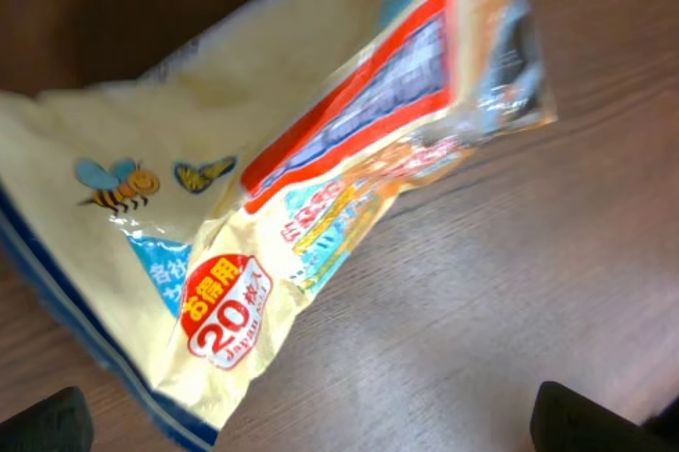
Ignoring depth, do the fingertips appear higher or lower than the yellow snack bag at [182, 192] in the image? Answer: lower
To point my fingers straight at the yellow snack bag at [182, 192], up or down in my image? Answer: up
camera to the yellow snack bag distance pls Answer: 118mm
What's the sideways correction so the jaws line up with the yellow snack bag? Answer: left by 34mm
